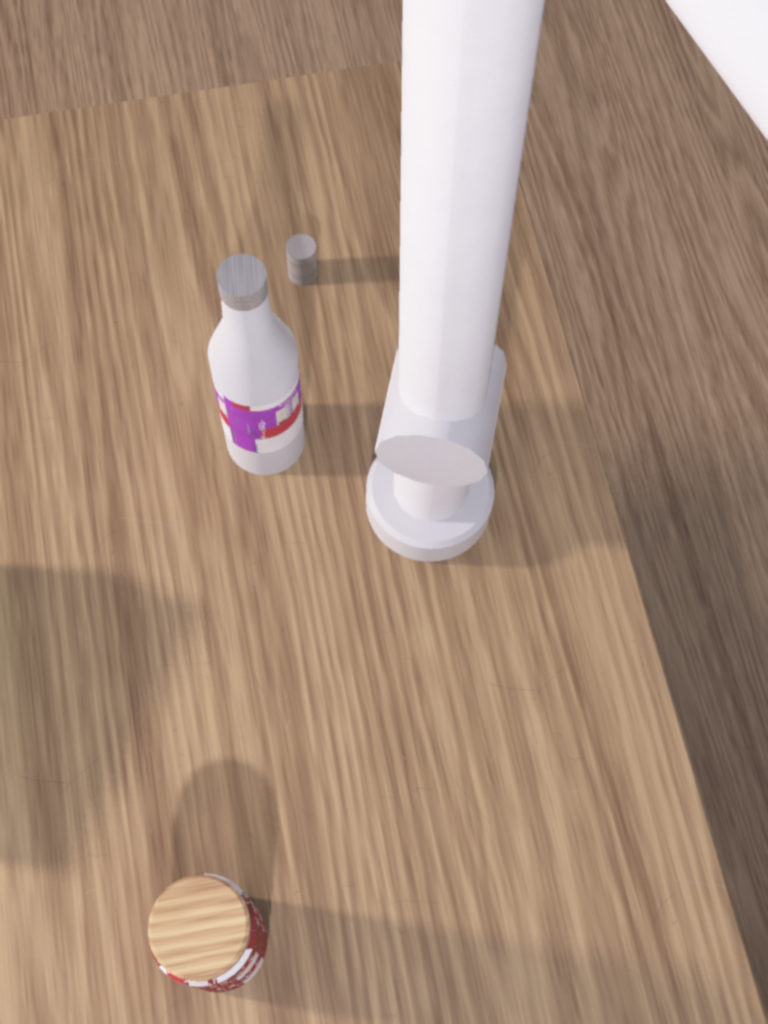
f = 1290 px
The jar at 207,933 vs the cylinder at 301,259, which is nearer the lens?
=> jar
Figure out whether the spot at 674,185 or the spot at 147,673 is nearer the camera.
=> spot at 147,673
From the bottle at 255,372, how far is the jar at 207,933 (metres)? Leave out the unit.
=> 0.349
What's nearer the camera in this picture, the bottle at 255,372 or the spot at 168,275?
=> bottle at 255,372
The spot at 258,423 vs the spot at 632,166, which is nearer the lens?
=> spot at 258,423
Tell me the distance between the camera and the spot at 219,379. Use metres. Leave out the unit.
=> 0.857
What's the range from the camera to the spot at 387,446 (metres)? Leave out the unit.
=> 0.800
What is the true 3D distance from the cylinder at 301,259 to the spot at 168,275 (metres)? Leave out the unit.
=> 0.116
